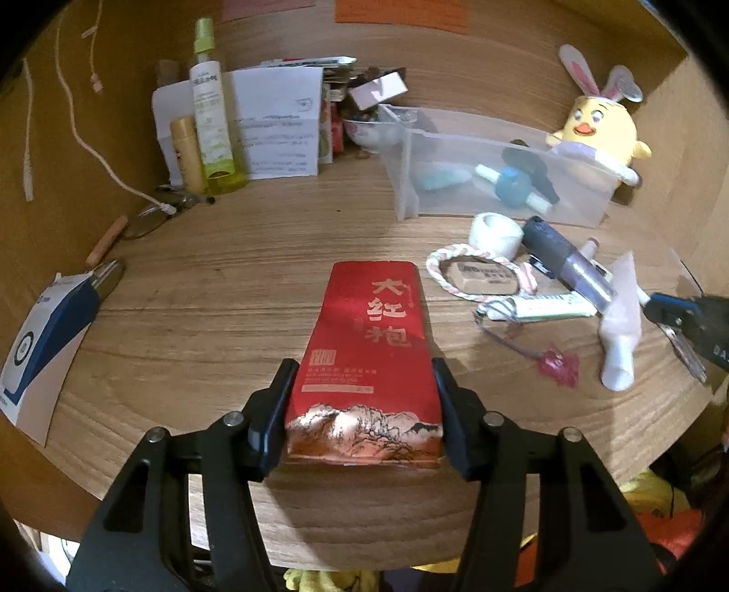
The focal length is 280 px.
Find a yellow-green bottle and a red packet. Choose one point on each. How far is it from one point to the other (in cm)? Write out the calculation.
Yellow-green bottle: pixel (223, 173), depth: about 27.0 cm
Red packet: pixel (365, 401), depth: about 9.0 cm
Offset across the image: about 23.8 cm
Depth offset = 27.0 - 9.0 = 18.0 cm
Distance = sqrt(offset across the image^2 + depth offset^2) = sqrt(23.8^2 + 18.0^2) = 29.8 cm
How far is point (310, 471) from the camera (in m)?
0.10
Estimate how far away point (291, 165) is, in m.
0.30
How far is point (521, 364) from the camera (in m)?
0.13
